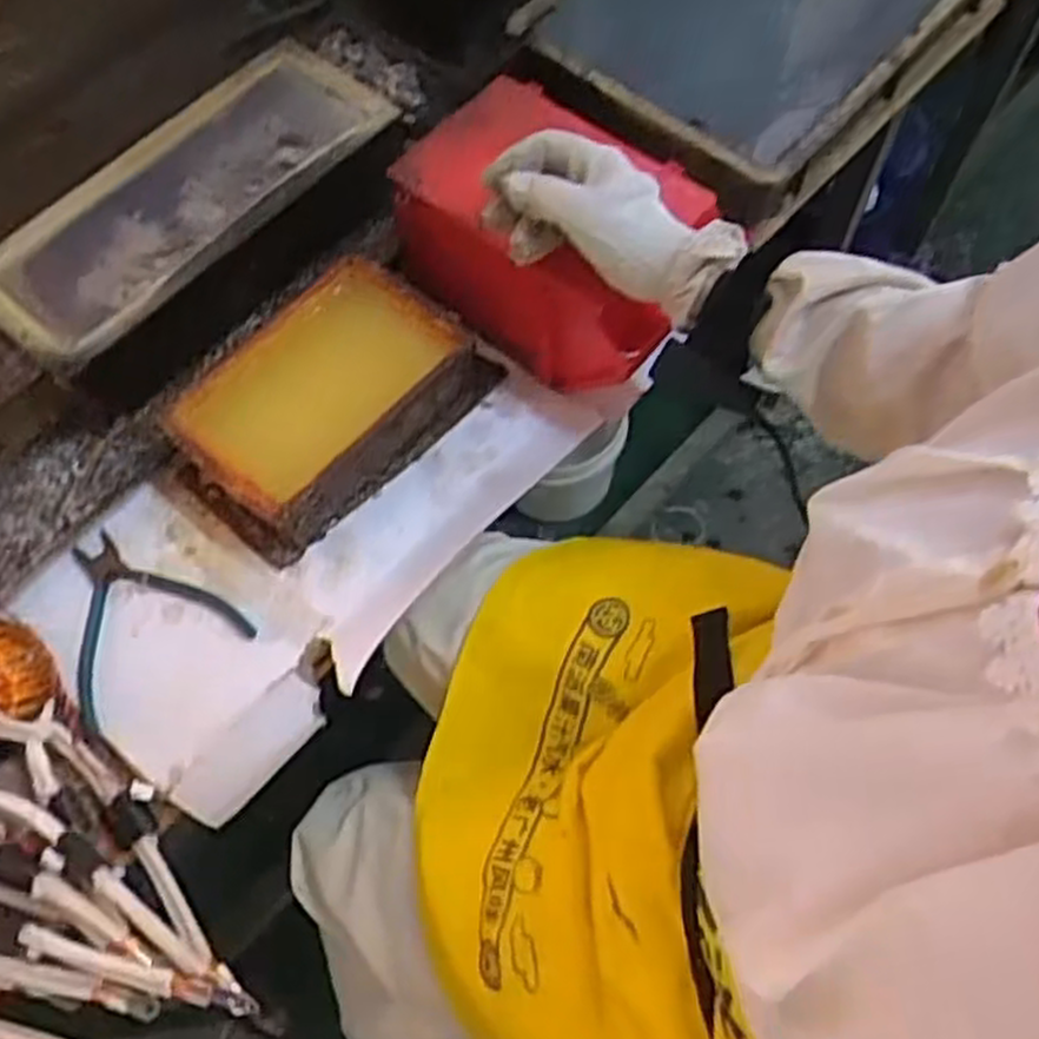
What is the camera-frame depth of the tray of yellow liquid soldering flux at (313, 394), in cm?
70.0
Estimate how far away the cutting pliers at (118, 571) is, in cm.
66.3
